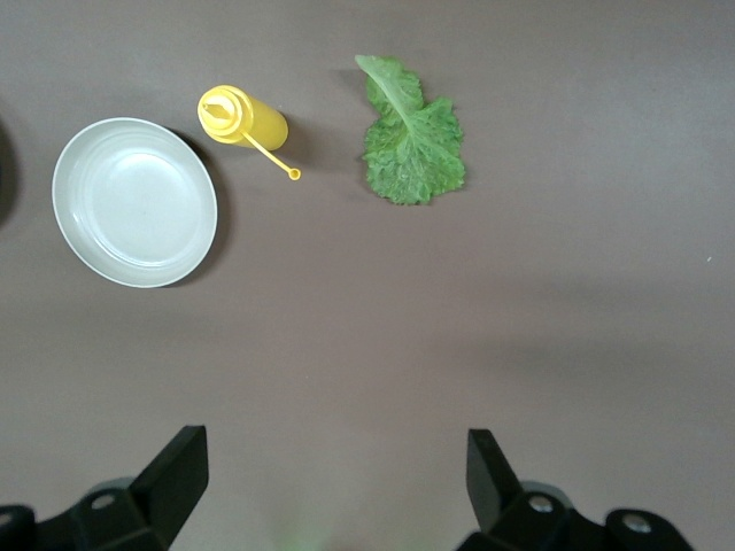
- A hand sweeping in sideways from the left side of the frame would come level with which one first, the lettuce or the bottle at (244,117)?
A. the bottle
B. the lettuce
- A
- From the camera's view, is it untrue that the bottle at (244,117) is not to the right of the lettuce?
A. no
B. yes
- A
